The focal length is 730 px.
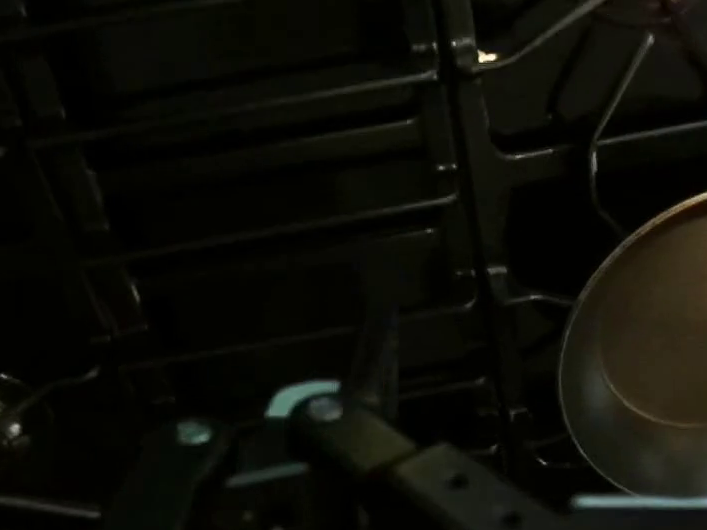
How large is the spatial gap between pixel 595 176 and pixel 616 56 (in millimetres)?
67

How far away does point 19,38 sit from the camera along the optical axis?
38.1 cm

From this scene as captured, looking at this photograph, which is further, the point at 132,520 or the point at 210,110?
the point at 210,110

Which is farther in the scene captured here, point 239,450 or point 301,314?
point 301,314

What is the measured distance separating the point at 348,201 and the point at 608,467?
209 millimetres

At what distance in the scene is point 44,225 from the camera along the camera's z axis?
1.389ft

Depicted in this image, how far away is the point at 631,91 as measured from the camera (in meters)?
0.38

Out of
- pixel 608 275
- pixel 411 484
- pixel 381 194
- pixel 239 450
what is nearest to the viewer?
pixel 411 484

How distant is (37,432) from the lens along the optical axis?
0.50 metres

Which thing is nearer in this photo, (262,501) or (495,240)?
(262,501)

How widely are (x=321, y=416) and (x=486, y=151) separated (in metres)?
0.30

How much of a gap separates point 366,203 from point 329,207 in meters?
0.02

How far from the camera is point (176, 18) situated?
0.38m

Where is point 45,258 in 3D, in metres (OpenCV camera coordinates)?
(-0.168, -0.004, 0.432)

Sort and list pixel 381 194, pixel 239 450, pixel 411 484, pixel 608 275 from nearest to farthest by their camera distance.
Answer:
pixel 411 484 < pixel 239 450 < pixel 608 275 < pixel 381 194

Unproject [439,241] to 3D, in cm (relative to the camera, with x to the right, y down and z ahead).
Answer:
(5.0, -1.4, 42.1)

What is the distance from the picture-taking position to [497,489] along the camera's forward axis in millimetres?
89

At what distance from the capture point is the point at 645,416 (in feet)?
1.35

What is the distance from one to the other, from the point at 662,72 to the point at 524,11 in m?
0.08

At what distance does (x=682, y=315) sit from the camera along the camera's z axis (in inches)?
15.27

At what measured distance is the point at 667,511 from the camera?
9.1 centimetres

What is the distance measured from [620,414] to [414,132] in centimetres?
19.9

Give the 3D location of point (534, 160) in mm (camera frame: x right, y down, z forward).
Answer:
(99, -57, 393)
